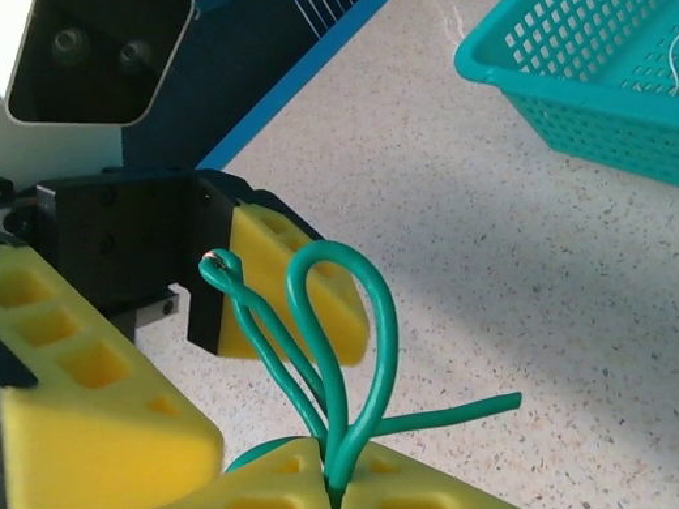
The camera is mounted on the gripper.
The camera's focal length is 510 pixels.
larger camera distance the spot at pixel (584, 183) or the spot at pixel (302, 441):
The spot at pixel (584, 183).
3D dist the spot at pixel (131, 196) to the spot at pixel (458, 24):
20.7 inches.
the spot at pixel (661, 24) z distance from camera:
16.4 inches.
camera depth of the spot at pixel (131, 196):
6.2 inches.
